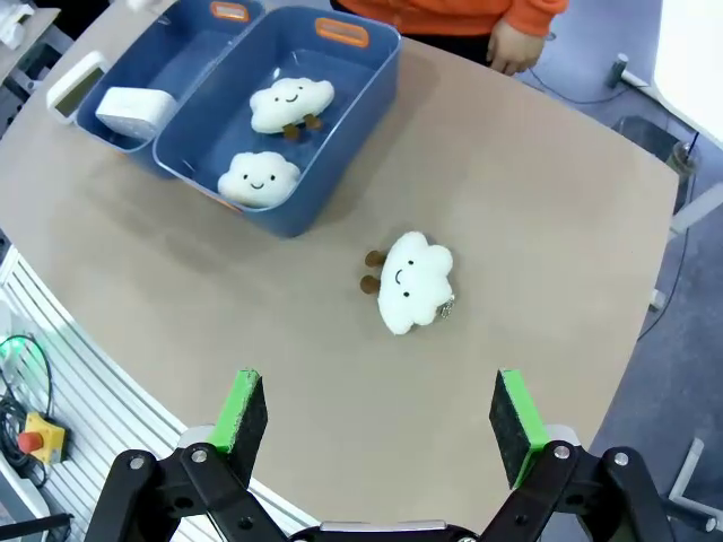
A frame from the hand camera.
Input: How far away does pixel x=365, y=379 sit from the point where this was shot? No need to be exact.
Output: In this image, the depth of pixel x=365, y=379 is roughly 0.42 metres.
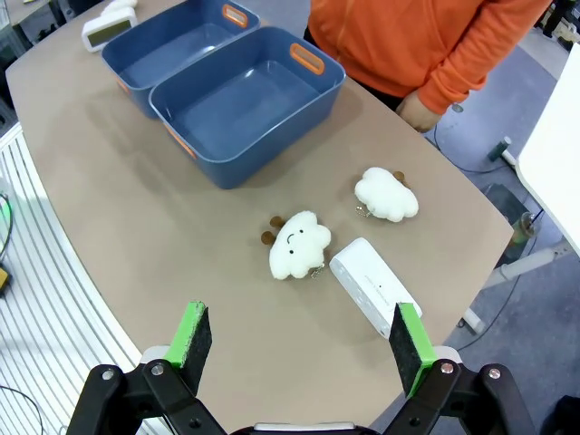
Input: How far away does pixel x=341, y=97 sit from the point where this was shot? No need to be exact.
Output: In this image, the depth of pixel x=341, y=97 is roughly 0.59 metres.
